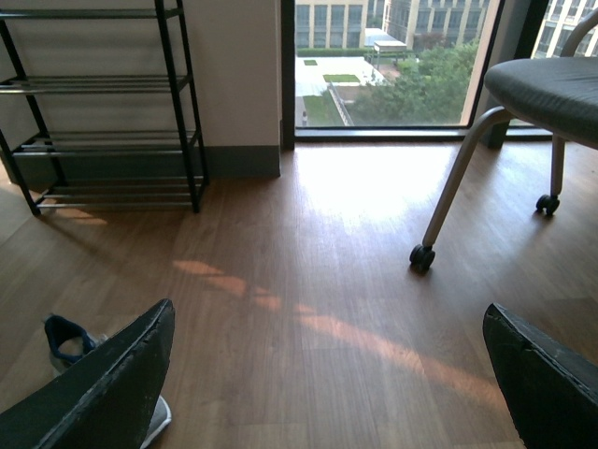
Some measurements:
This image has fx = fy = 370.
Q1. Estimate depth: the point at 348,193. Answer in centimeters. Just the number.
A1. 120.4

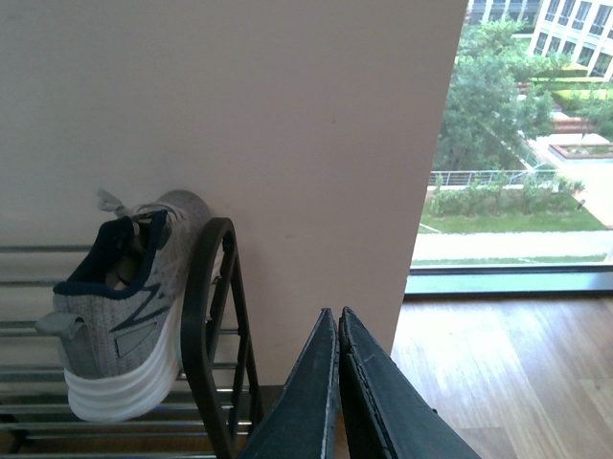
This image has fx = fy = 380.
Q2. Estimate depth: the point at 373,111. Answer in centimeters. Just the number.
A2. 39.3

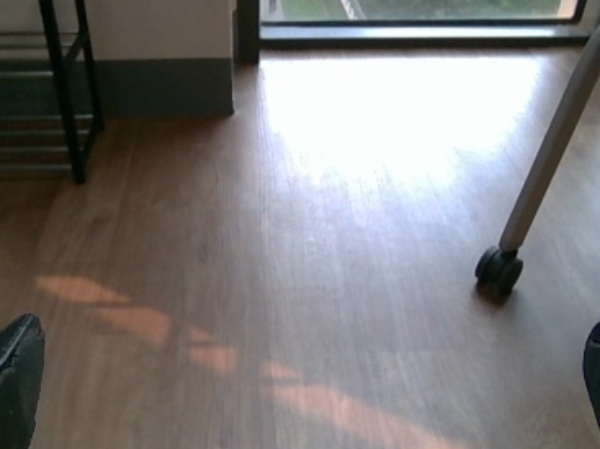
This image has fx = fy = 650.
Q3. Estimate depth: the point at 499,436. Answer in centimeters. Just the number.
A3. 68.3

